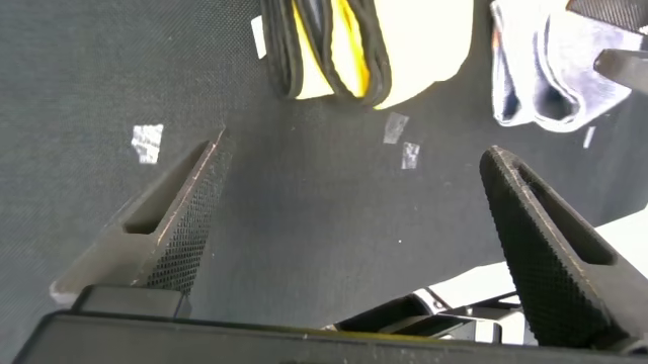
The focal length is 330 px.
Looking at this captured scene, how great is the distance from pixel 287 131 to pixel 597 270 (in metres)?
0.21

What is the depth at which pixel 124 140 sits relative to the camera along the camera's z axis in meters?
0.21

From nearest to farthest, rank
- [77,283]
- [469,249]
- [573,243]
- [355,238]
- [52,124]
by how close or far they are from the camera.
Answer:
[77,283], [573,243], [52,124], [355,238], [469,249]

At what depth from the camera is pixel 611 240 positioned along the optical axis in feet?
1.97

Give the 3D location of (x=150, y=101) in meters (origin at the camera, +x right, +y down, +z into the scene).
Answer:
(-0.108, -0.051, 0.209)

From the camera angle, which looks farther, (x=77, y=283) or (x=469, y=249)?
(x=469, y=249)

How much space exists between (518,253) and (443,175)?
26.1cm

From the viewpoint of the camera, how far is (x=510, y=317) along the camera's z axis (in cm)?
49.8

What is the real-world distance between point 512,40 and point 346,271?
27.3 cm

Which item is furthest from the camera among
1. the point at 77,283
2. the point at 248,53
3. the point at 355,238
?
the point at 355,238

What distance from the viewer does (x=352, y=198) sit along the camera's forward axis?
306 millimetres

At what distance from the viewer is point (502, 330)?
493 millimetres

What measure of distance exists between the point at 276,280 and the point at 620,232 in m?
0.68

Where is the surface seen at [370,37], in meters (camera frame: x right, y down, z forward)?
(0.032, -0.088, 0.202)

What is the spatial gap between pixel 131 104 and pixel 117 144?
27 millimetres

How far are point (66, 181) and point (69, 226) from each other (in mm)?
31

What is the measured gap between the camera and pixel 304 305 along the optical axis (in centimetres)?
31.8

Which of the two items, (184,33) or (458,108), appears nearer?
(184,33)

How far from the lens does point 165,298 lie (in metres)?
0.07

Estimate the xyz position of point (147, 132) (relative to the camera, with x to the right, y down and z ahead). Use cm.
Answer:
(-11.2, -3.1, 21.3)

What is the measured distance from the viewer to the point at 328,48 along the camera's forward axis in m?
0.20

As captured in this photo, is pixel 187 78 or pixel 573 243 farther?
pixel 187 78

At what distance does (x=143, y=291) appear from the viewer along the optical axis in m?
0.07
